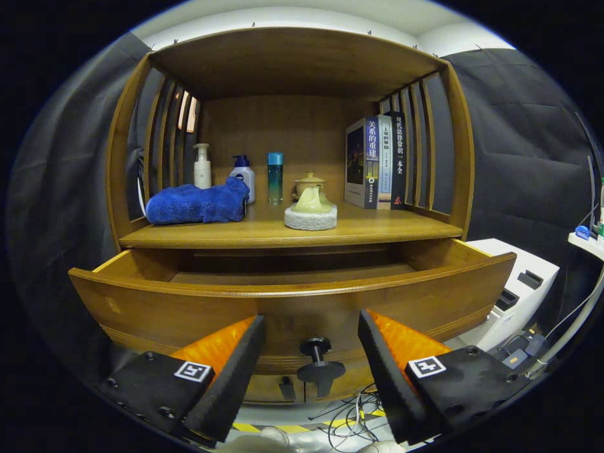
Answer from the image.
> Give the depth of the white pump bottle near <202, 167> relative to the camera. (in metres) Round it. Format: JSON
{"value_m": 0.47}
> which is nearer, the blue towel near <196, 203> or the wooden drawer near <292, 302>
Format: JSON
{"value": "wooden drawer"}
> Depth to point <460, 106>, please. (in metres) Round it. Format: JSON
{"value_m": 0.22}
